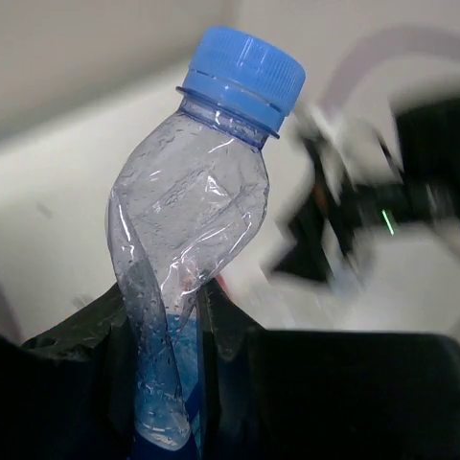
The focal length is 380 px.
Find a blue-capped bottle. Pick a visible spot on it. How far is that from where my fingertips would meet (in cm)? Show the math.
Where the fingertips would meet: at (172, 275), depth: about 14.9 cm
Blue-capped bottle: at (189, 195), depth: about 11.2 cm
Forward = object depth - fingertip depth = 11.2 - 14.9 = -3.7 cm
Right of the fingertips: about 0.6 cm
Down from the fingertips: about -2.8 cm
Straight-line distance = sqrt(forward^2 + right^2 + down^2) = sqrt((-3.7)^2 + 0.6^2 + (-2.8)^2) = 4.7 cm
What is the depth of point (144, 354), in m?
0.104
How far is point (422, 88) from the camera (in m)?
0.573
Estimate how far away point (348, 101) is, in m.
0.685
